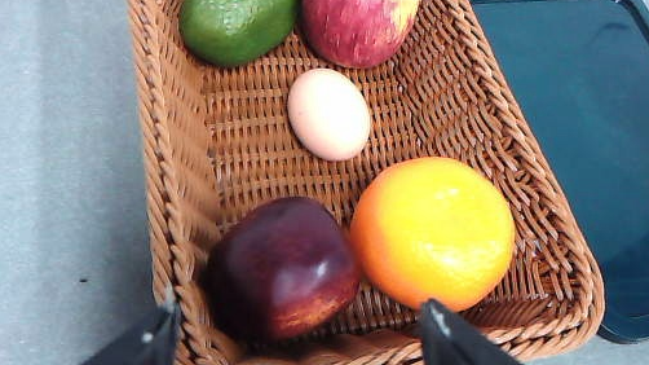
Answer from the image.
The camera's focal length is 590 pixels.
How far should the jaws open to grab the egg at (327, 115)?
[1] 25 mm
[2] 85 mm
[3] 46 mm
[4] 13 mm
3
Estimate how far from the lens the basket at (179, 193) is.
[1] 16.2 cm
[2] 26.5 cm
2
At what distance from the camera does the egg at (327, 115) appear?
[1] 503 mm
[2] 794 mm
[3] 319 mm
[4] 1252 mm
3
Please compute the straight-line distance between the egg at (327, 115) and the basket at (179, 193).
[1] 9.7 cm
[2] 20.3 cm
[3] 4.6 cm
1
